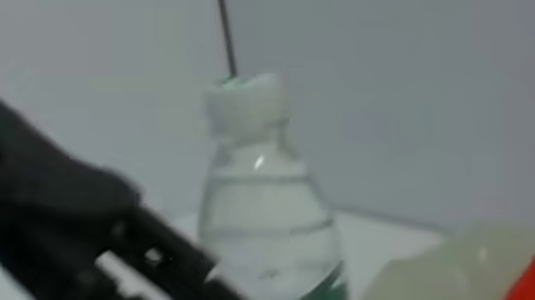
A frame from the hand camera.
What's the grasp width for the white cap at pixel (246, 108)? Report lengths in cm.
approximately 3.1 cm
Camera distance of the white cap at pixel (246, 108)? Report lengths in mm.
approximately 502 mm
